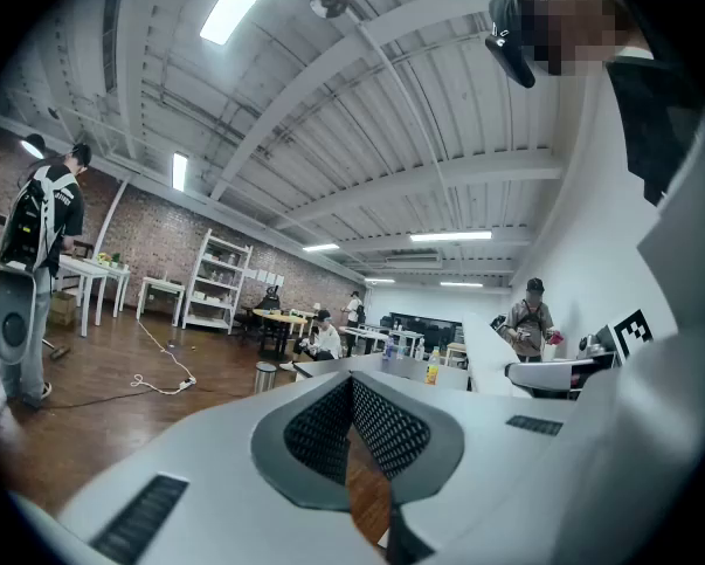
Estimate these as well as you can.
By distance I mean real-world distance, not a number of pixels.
The distance from the spot at pixel x=306, y=295 to the spot at pixel x=392, y=125 is 16.4 feet.
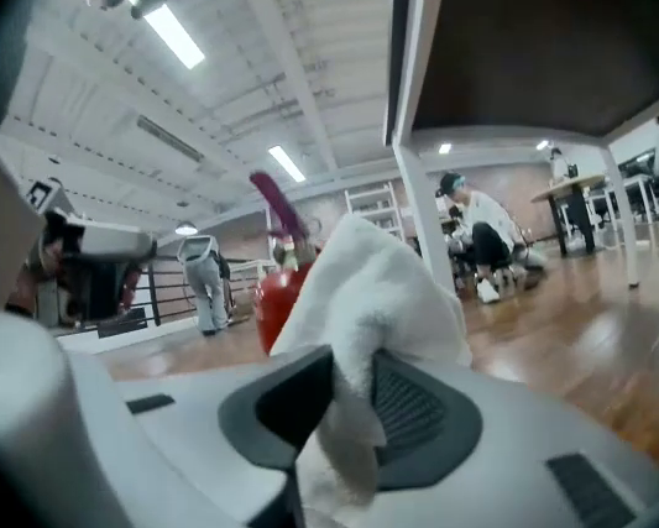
The distance from the spot at pixel x=280, y=95 to the spot at pixel x=267, y=402 is 10.8 feet.
